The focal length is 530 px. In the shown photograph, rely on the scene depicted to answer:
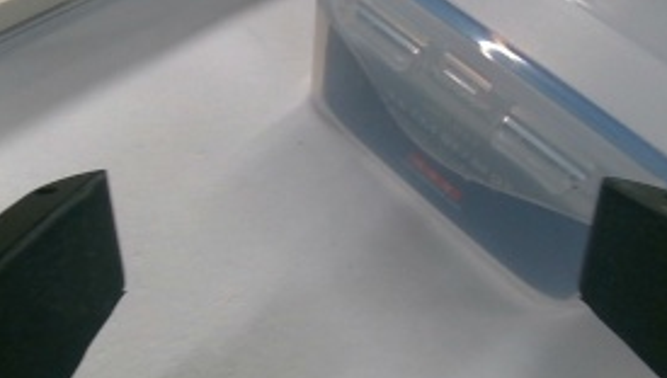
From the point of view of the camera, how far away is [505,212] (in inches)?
5.79

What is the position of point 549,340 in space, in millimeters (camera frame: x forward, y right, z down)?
(148, 60, 43)

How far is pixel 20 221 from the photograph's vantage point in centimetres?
7.3

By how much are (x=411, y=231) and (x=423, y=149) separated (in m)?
0.03

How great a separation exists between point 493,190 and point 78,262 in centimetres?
10.7

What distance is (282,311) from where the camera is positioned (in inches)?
5.65

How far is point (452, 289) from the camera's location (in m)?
0.15

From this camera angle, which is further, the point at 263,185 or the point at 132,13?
the point at 132,13

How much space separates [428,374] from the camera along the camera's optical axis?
13.9 cm

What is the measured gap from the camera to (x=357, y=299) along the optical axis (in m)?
0.15

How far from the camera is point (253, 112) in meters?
0.18

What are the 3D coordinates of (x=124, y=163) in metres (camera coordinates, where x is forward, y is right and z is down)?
(0.163, -0.065, -0.008)

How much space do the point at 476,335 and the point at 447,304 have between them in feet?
0.04

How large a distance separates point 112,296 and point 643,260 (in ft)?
0.29

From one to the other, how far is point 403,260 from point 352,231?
0.057ft

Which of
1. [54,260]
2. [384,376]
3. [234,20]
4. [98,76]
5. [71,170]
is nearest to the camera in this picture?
[54,260]

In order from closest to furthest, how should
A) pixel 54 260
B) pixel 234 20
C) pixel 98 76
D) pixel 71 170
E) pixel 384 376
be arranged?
pixel 54 260 → pixel 384 376 → pixel 71 170 → pixel 98 76 → pixel 234 20

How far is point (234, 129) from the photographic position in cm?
17.5

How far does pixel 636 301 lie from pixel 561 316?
7.2 cm

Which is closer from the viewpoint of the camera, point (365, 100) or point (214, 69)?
point (365, 100)

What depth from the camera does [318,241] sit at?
15.6 centimetres

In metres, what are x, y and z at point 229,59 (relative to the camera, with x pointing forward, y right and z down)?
(0.191, -0.038, -0.047)
